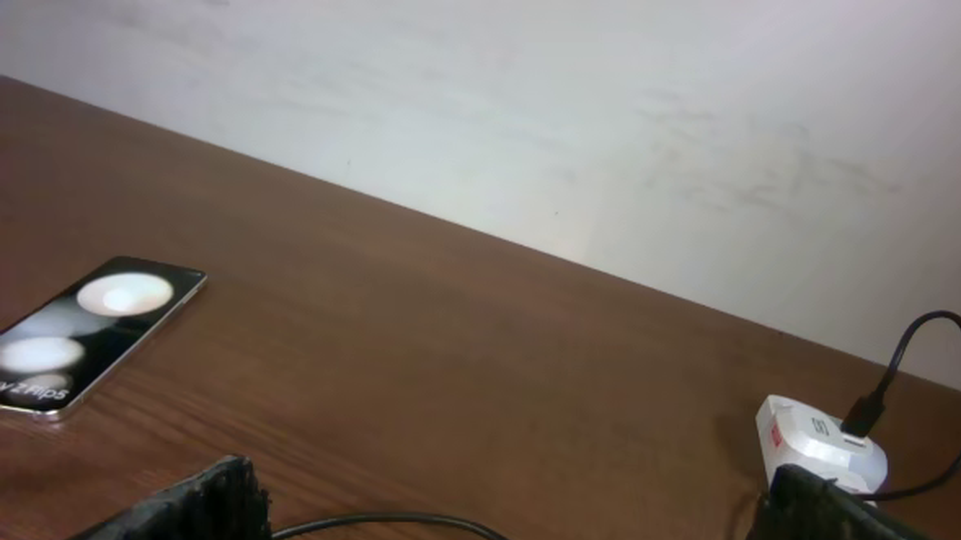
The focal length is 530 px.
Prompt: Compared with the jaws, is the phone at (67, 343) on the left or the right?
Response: left

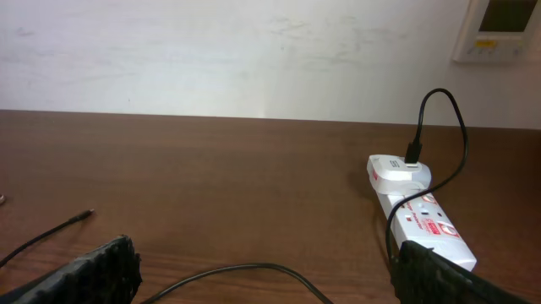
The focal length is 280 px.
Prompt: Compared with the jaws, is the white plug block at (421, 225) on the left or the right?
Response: right

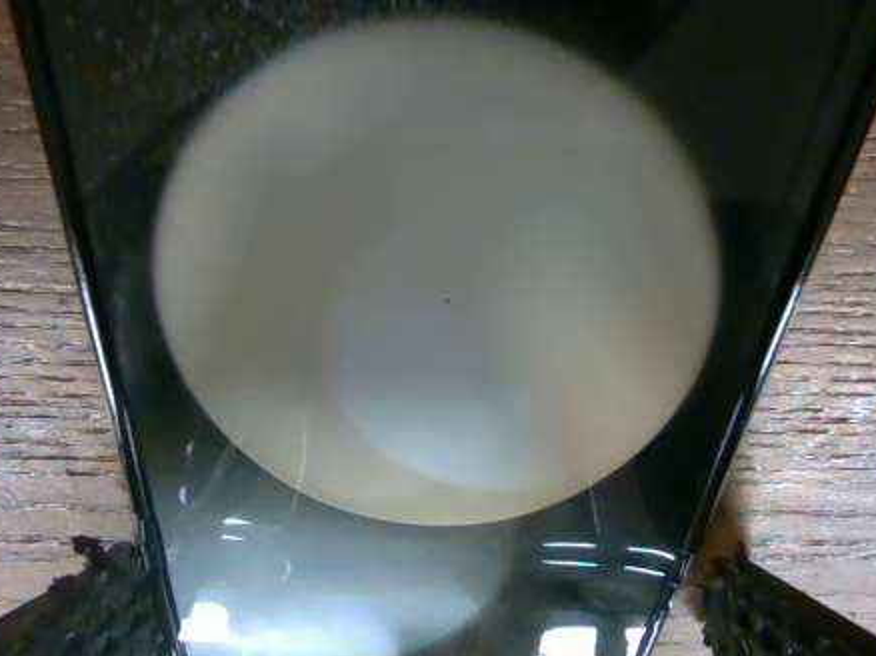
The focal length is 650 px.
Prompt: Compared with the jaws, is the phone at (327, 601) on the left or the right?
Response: left

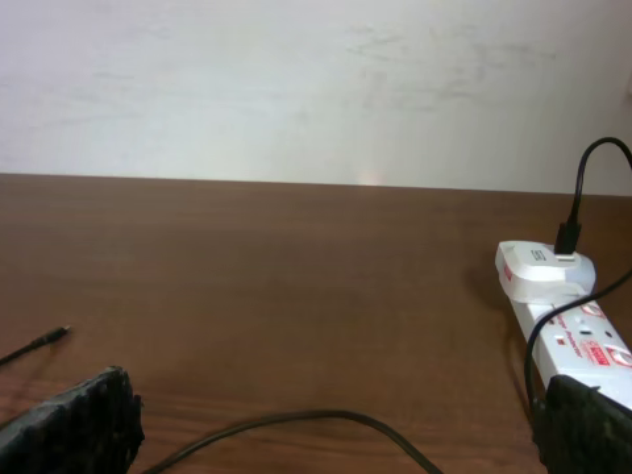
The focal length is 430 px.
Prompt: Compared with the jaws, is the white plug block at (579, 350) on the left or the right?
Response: right

